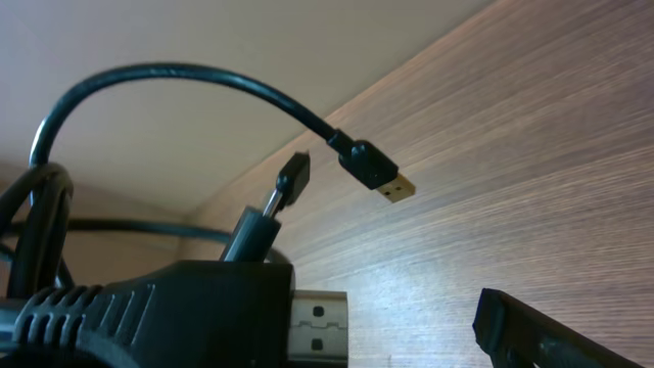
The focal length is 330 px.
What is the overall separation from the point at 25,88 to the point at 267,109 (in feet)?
1.277

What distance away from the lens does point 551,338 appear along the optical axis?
2.66 inches

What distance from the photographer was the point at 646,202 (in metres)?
0.229

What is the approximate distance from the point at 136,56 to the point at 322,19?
0.274m

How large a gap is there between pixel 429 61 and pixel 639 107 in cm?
23.3

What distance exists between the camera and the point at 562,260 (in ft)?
0.832

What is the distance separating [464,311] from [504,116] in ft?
0.634

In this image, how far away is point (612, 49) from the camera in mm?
276

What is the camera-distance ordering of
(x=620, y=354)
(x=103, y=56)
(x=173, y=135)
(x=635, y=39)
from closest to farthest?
1. (x=620, y=354)
2. (x=635, y=39)
3. (x=103, y=56)
4. (x=173, y=135)

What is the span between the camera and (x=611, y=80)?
269mm

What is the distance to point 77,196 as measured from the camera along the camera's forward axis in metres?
0.810

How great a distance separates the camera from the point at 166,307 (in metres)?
0.071

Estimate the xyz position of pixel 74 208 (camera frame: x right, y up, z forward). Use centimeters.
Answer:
(-61.0, -6.0, 80.2)

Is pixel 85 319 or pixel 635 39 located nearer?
pixel 85 319

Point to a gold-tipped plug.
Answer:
(375, 170)

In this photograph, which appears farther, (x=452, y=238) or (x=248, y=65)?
(x=248, y=65)

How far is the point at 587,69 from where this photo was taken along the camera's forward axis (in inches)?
11.25

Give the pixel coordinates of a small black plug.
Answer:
[293, 177]

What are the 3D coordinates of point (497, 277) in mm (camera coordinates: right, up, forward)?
(150, -81, 285)
